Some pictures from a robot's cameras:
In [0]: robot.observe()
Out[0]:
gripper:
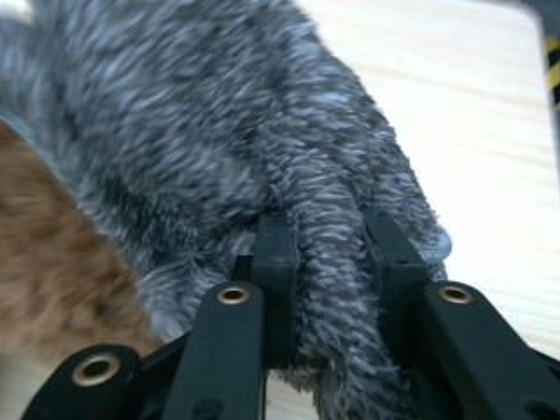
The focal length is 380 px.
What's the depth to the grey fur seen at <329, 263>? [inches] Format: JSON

{"result_in": 3.3}

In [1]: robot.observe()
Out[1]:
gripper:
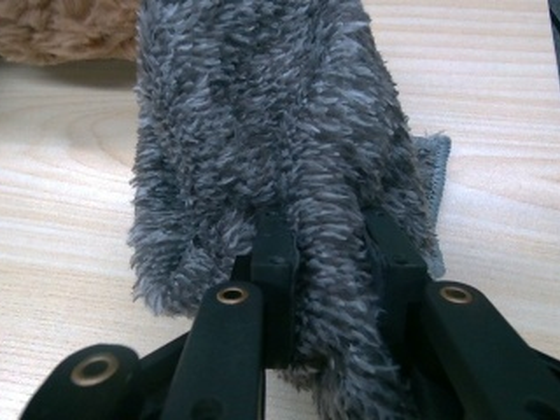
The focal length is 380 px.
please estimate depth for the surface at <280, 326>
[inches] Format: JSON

{"result_in": 3.0}

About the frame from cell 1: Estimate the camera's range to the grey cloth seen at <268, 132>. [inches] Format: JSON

{"result_in": 4.0}

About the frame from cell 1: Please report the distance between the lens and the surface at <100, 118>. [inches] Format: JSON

{"result_in": 7.4}

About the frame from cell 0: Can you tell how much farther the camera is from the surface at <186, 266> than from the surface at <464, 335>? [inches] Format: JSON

{"result_in": 1.6}

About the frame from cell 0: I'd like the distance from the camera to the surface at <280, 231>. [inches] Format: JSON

{"result_in": 3.5}

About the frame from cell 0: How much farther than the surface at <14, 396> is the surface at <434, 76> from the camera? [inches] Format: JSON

{"result_in": 4.5}

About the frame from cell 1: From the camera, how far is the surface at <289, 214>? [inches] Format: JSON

{"result_in": 3.6}

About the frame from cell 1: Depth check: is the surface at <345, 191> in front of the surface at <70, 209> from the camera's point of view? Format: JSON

{"result": true}

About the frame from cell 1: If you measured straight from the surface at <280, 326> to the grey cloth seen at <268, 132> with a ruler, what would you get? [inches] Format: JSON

{"result_in": 2.0}

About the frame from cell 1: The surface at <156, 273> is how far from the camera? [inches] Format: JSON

{"result_in": 4.1}

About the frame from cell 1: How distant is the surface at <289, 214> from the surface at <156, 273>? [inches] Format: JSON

{"result_in": 1.6}

